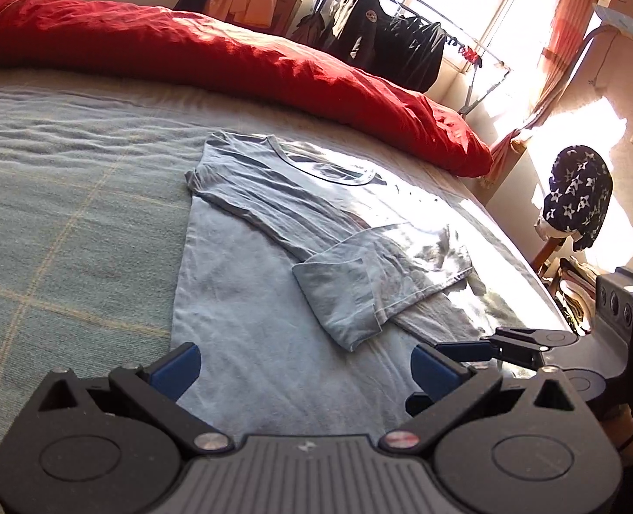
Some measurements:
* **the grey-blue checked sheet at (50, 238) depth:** 8in.
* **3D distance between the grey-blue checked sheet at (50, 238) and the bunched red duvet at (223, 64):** 22in.
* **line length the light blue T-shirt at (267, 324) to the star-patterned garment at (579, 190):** 48in.
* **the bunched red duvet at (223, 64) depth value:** 23in.
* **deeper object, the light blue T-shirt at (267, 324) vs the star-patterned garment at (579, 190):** The star-patterned garment.
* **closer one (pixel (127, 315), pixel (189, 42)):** Pixel (127, 315).
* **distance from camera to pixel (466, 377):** 4in.
